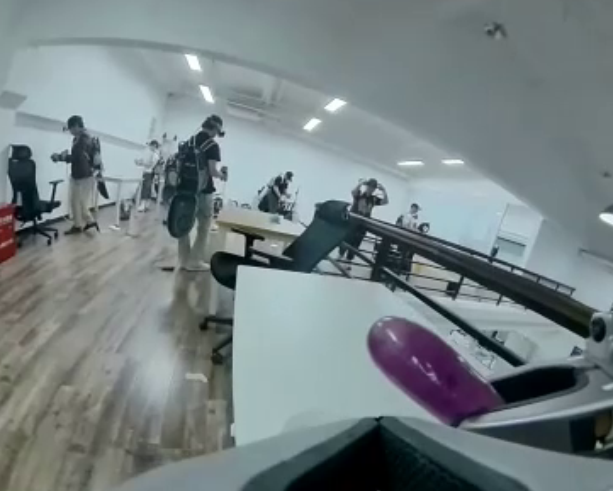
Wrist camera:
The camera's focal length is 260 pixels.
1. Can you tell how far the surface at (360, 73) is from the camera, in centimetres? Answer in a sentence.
The camera sees the surface at (360, 73) at a depth of 245.9 cm.
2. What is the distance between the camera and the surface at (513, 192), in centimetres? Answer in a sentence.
In camera coordinates, the surface at (513, 192) has a depth of 350.0 cm.
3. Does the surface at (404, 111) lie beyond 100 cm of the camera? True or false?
true
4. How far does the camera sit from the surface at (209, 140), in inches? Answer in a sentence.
In this image, the depth of the surface at (209, 140) is roughly 104.4 in.
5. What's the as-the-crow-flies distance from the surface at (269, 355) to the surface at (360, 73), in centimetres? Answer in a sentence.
Measured point to point, the surface at (269, 355) and the surface at (360, 73) are 287.3 cm apart.
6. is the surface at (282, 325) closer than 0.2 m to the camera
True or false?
false
